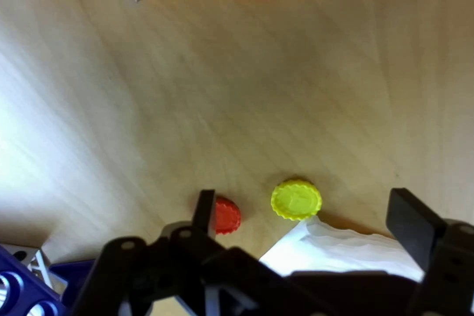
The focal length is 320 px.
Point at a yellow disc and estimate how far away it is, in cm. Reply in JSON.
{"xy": [296, 199], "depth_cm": 20.7}
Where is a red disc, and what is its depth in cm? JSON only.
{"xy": [227, 216], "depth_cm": 22.4}
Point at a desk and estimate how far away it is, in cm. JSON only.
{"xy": [267, 109], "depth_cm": 17.5}
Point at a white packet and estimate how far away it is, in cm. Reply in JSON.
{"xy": [346, 249], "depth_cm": 20.9}
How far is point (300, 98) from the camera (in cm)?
16.8
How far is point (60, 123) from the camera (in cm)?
19.9
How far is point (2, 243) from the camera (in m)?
0.285
